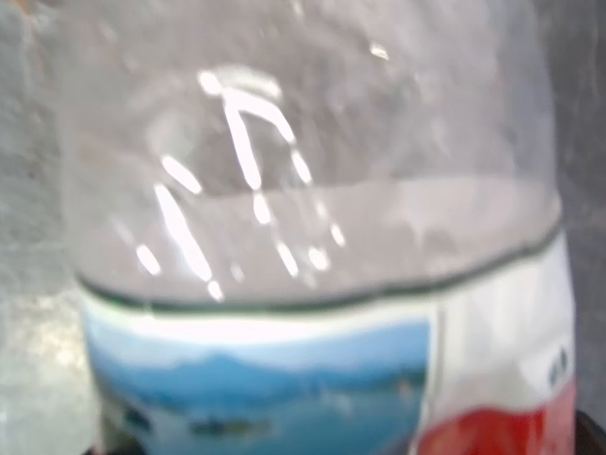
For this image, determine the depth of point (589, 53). From the viewpoint of this photo, point (589, 53) is 8.1 cm away.
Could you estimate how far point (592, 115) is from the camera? Measured from the camera, point (592, 115) is 8.3 cm away.
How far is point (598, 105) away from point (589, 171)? The vector from point (598, 105) to point (589, 171) has a length of 1.3 cm.
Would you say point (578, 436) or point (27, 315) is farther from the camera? Depth comparison of point (578, 436) and point (27, 315): the farther is point (27, 315).
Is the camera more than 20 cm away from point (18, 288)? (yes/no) No.
